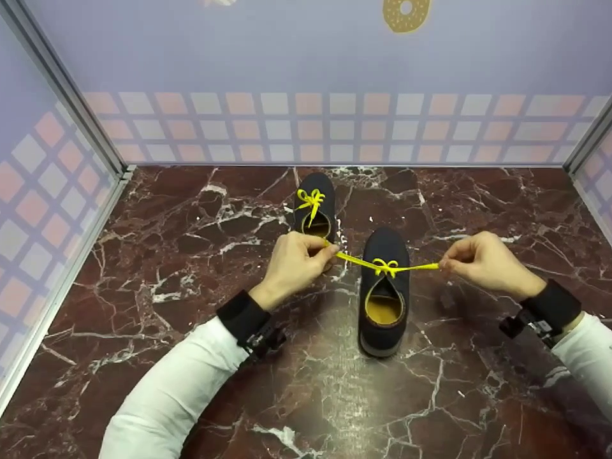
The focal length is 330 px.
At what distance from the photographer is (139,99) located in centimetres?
79.9

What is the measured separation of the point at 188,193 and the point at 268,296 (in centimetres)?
44.2

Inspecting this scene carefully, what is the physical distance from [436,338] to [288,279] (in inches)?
11.46

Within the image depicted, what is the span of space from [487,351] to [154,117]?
864mm

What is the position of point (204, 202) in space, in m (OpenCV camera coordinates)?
(-0.233, -0.063, 0.810)

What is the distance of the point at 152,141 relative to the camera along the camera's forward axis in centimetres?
88.8

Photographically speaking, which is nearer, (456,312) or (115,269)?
(456,312)

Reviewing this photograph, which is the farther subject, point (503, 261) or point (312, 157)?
point (312, 157)

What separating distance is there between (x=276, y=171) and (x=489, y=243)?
1.795 feet

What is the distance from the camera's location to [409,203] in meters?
0.770

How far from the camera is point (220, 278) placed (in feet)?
2.229

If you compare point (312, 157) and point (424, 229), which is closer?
point (424, 229)

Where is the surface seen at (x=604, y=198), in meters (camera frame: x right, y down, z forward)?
(0.730, -0.077, 0.750)

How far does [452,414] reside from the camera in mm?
494

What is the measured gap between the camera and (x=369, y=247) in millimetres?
649

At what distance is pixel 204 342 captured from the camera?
18.04 inches

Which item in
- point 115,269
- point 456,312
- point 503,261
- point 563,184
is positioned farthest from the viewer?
point 563,184

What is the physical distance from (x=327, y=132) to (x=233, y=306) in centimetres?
51.9

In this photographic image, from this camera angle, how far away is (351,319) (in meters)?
0.605

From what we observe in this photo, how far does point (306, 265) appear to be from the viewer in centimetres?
51.8

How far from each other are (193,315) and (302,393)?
0.244 metres

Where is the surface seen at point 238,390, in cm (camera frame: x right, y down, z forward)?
(-10.7, 25.7, 54.2)

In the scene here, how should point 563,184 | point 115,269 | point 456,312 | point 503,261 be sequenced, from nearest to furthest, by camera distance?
1. point 503,261
2. point 456,312
3. point 115,269
4. point 563,184
